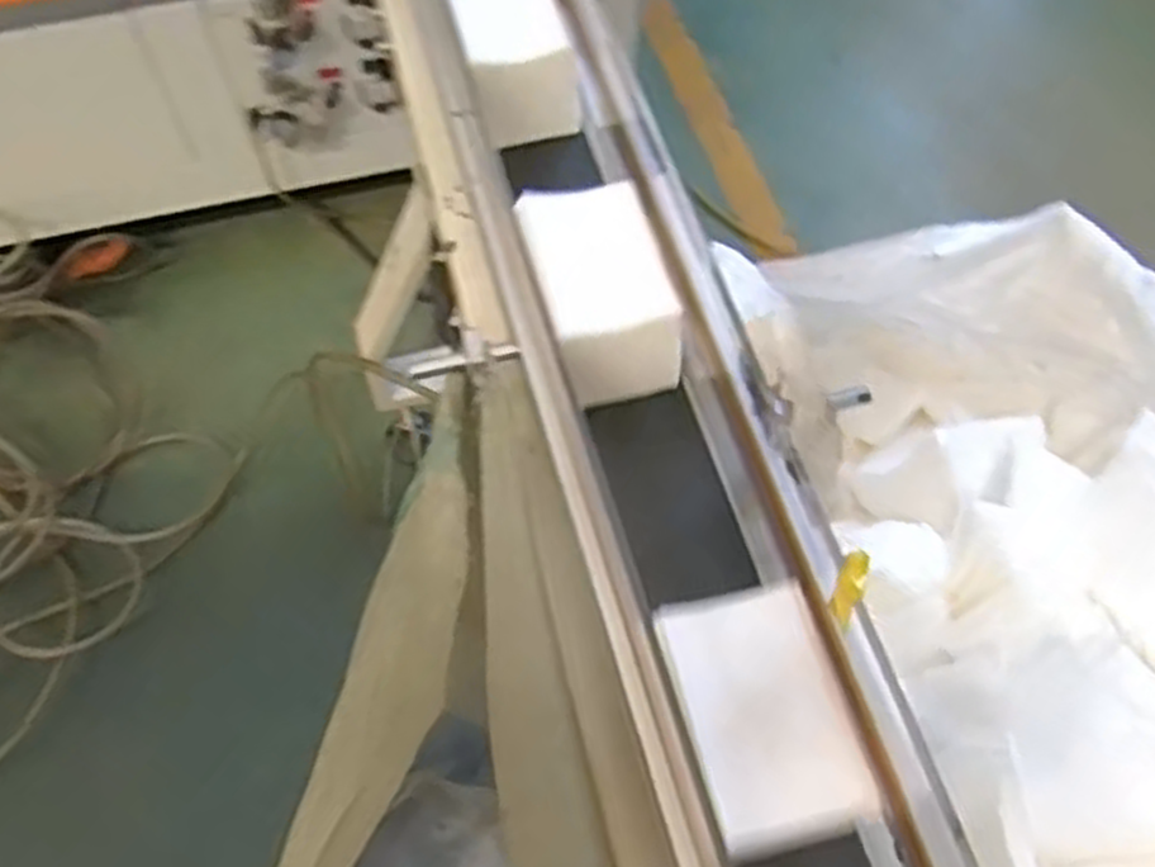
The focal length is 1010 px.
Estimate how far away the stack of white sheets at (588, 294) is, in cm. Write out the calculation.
Edges: (572, 191), (639, 398)
Real size ≈ 15.2 cm
Size in pixels = sqrt((639 - 572)^2 + (398 - 191)^2) = 218 px
Depth = focal length * real size / size in pixels = 1010 * 15.2 / 218 = 70.4 cm
